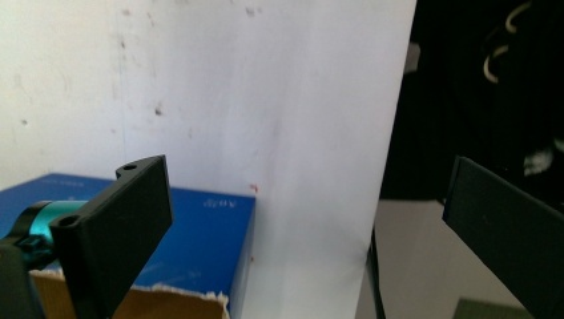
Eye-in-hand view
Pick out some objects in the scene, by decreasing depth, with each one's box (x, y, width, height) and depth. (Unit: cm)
1. black bag: [380, 0, 184, 202]; 36.7 cm
2. blue box: [0, 174, 255, 145]; 23.0 cm

